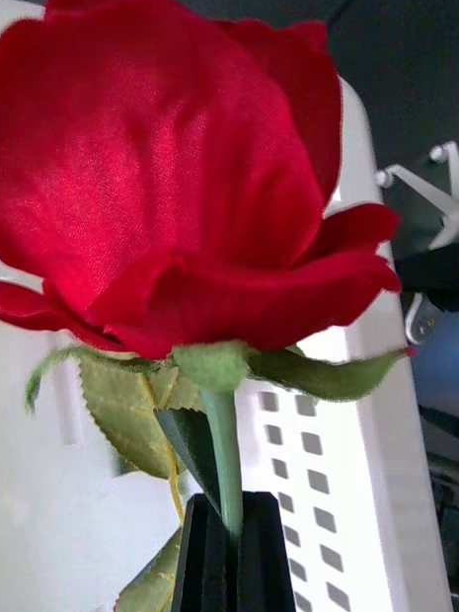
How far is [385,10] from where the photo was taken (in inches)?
65.46

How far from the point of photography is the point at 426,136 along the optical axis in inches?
65.79

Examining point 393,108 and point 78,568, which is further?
point 393,108

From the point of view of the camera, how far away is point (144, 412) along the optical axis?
24.2 cm

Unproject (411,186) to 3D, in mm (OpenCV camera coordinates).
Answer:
(716, -474, 1536)

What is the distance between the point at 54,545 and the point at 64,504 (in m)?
0.024

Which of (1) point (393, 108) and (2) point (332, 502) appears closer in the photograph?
(2) point (332, 502)

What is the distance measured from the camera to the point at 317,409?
24.5cm

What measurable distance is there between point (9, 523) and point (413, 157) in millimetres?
1802

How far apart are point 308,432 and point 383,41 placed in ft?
6.291

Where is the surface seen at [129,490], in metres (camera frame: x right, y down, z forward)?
(-0.067, 0.123, 0.256)

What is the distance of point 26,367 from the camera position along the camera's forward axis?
0.780 feet

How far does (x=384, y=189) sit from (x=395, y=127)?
0.293 m

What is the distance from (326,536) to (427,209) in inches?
63.94

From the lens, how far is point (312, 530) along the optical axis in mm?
261

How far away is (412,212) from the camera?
1552mm

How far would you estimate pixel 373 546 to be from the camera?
219mm

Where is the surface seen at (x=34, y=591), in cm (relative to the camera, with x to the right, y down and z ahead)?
(-11.6, 17.0, 22.5)

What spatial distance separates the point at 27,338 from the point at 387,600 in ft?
0.859

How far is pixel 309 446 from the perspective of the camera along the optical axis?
254mm

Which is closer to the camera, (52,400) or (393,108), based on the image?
(52,400)
